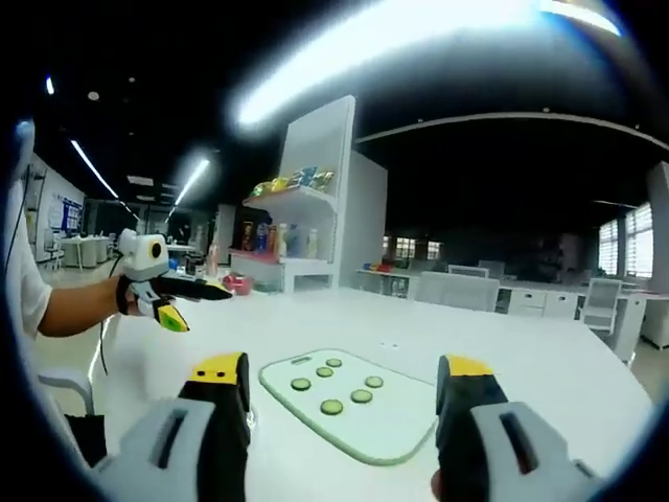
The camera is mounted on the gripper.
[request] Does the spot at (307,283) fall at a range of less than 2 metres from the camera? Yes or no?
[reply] Yes
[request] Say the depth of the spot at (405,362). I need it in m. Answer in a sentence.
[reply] Relative to the camera, the spot at (405,362) sits at a depth of 0.415 metres.
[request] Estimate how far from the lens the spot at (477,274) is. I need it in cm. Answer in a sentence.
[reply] The range from the camera to the spot at (477,274) is 184.9 centimetres.
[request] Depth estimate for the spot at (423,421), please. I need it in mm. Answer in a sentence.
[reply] The spot at (423,421) sits 218 millimetres from the camera.
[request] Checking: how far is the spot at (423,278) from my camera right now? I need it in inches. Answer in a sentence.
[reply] Relative to the camera, the spot at (423,278) sits at a depth of 44.9 inches.
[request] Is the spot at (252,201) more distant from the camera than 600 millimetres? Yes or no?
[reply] Yes
